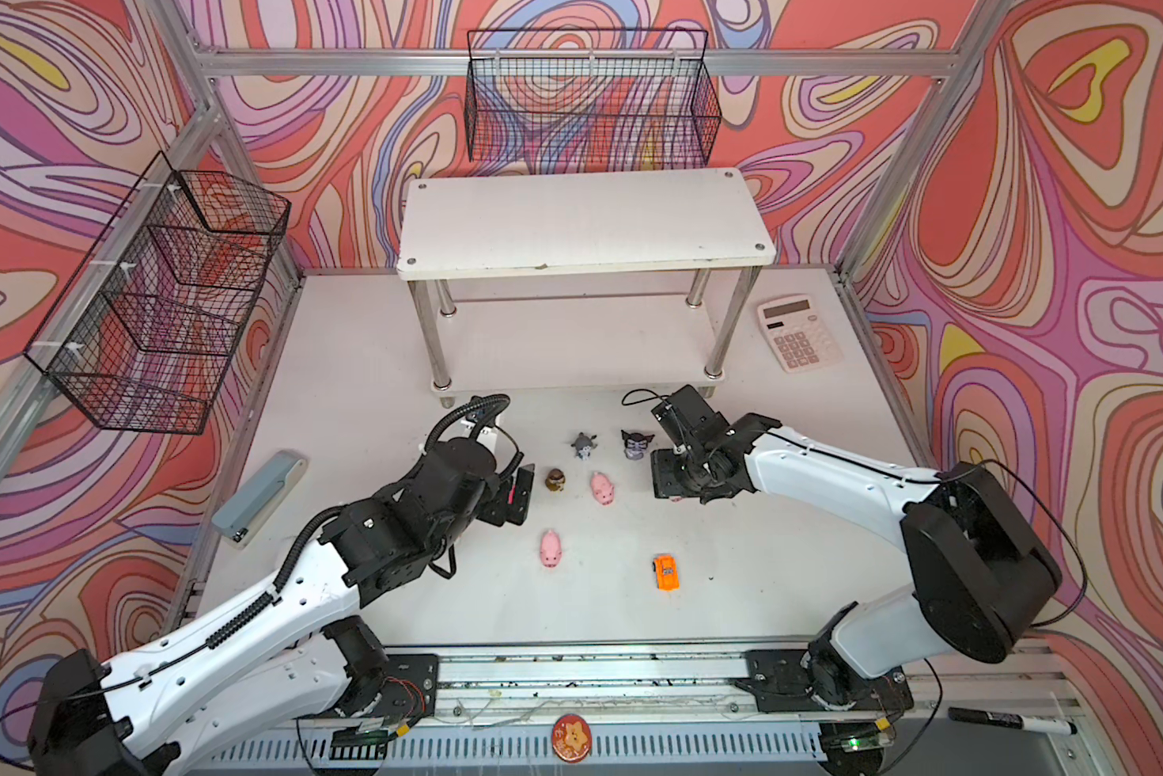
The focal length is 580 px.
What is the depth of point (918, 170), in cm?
104.3
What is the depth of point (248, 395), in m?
1.09
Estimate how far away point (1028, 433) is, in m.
0.80
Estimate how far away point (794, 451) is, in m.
0.59
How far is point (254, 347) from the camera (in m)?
1.12
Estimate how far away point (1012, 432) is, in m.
0.83
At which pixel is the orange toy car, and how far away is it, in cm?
(664, 566), 82.3 cm
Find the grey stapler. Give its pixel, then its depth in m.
(264, 492), 0.870 m
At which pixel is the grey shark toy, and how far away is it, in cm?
(584, 445), 93.6 cm
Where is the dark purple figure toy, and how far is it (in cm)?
(634, 443), 92.0 cm
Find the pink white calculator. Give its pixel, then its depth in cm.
(798, 335), 109.8 cm
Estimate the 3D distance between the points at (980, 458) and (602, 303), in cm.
64.9
